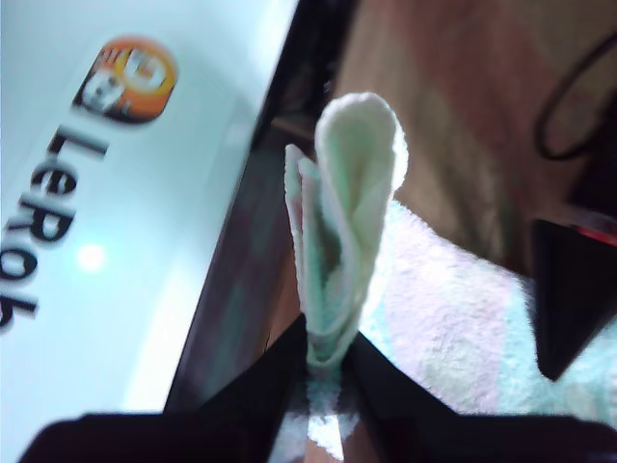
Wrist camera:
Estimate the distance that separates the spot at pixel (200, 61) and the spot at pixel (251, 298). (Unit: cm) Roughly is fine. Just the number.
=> 12
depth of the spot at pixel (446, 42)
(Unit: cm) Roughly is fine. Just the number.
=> 30
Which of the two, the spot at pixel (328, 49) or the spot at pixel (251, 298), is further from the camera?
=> spot at pixel (328, 49)
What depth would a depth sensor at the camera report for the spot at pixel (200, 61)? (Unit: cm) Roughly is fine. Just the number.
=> 22
